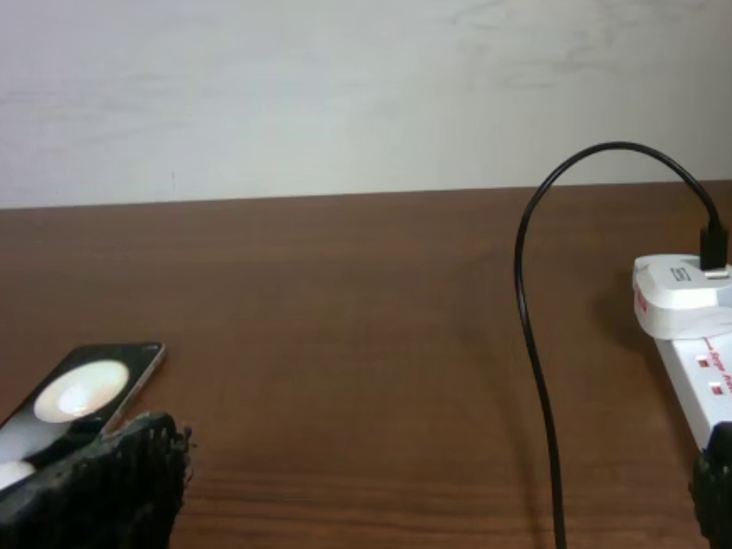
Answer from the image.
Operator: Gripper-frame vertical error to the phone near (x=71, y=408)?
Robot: Down by 16.9cm
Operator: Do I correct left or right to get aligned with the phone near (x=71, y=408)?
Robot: Left
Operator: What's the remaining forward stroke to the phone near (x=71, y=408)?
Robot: 19.9cm
